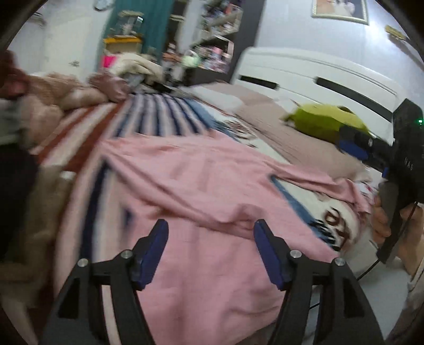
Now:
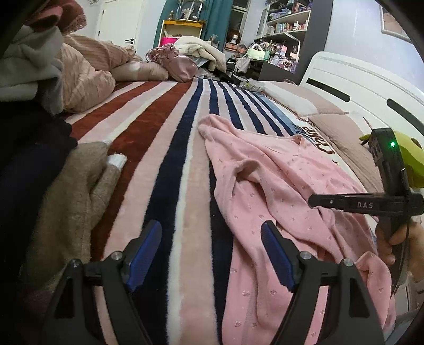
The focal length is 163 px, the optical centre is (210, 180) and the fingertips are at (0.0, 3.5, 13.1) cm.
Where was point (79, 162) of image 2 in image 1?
[44, 179]
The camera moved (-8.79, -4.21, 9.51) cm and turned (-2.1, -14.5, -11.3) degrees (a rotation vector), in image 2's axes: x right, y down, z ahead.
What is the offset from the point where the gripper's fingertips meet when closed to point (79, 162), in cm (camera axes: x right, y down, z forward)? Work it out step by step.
Same point in image 1: (44, 179)
Lens distortion: too large to triangulate
Depth by eye ≈ 13.1 cm
Right of the camera ≈ -13.9 cm
Down from the camera ≈ -1.9 cm
Offset = (right, down, depth) − fingertips = (-13.9, -1.9, 13.1) − (0.0, 3.5, 13.1) = (-13.9, -5.4, 0.0) cm
Would closing now pinch that exact spot? no
